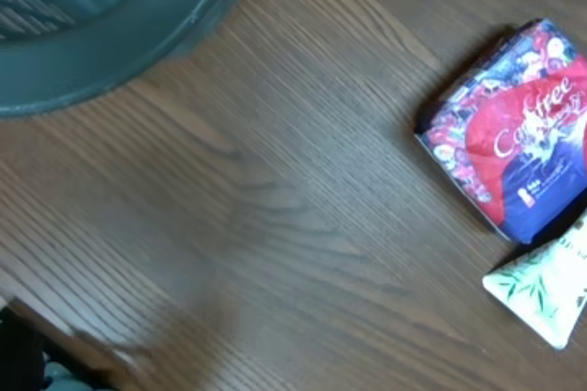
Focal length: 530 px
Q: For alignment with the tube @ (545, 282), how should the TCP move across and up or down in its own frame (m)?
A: Right 0.178 m, down 0.188 m.
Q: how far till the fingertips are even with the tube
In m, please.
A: Approximately 0.250 m.
